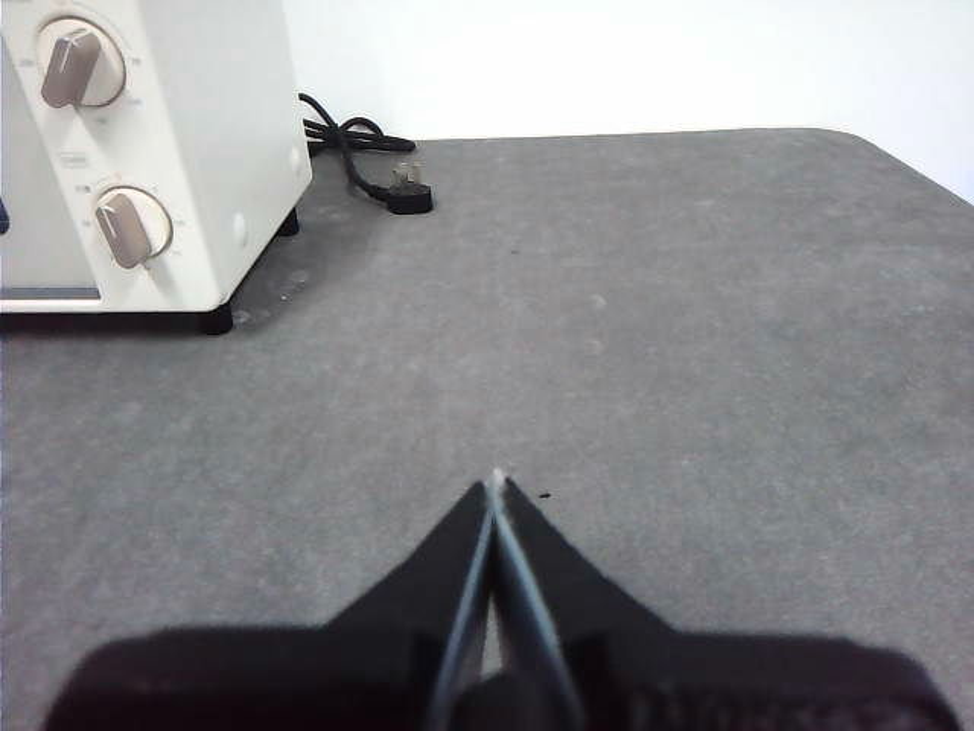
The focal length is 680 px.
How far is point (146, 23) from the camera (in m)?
0.295
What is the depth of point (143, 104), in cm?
30.9
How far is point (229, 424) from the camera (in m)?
0.333
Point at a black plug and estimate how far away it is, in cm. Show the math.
Position in the image: (407, 197)
Endpoints: (388, 188), (431, 188)
Size in pixels = 431 - 388 = 43 px
Real size ~ 3.5 cm
Distance = focal length * real size / size in pixels = 680 * 3.5 / 43 = 55.3 cm
